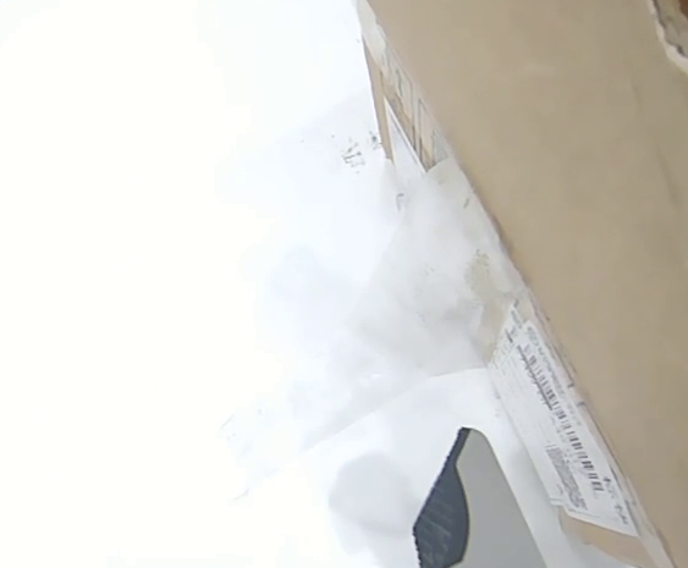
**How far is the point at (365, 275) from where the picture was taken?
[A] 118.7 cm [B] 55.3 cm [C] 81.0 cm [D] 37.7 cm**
[D] 37.7 cm

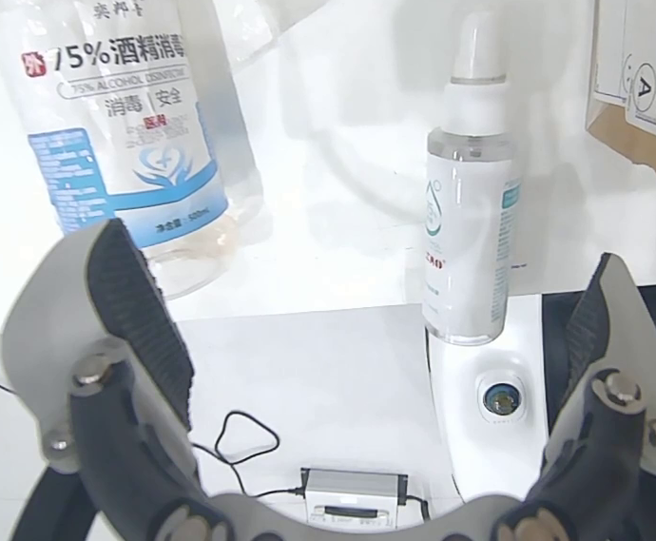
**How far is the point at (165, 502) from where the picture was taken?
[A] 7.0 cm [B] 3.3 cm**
[A] 7.0 cm

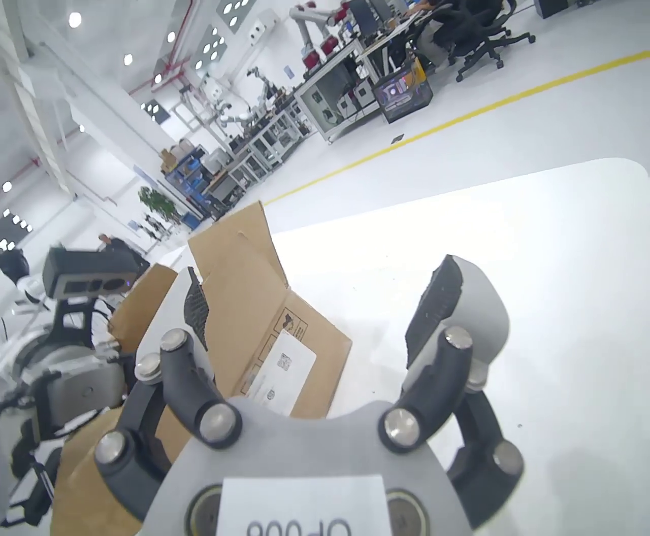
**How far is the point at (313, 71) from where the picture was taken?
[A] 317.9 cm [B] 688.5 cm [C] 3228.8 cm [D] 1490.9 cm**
[A] 317.9 cm

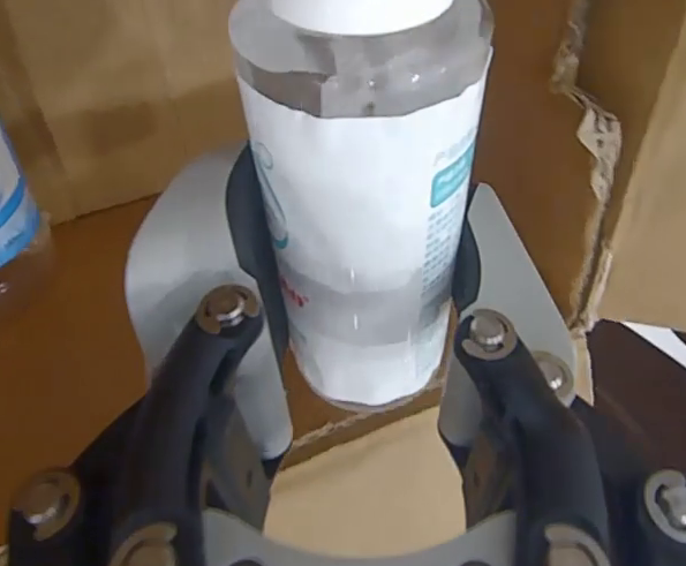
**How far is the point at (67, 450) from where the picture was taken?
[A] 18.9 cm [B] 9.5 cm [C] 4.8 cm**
[A] 18.9 cm

